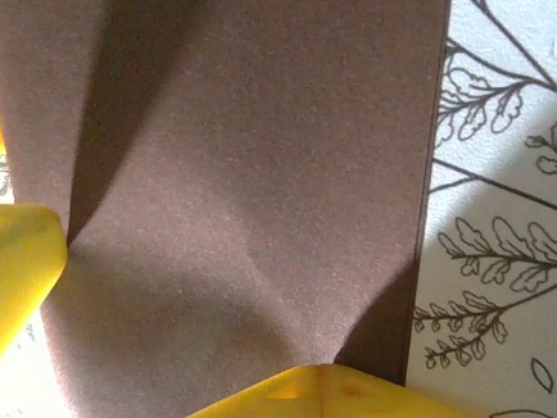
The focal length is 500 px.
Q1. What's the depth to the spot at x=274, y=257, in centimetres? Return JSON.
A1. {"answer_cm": 9.0}

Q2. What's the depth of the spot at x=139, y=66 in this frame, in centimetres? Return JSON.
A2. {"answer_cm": 9.5}

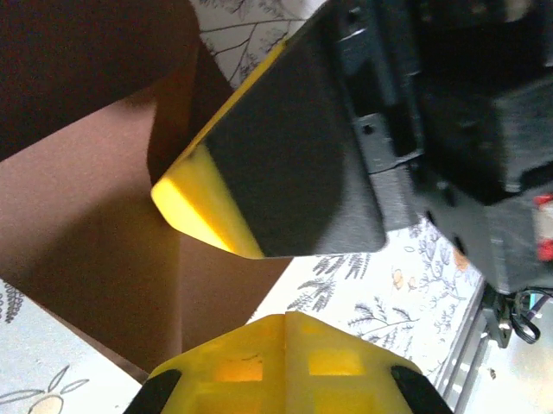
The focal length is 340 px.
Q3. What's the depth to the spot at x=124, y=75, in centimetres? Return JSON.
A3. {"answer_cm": 10.5}

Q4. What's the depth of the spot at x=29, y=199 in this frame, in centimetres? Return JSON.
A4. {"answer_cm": 8.9}

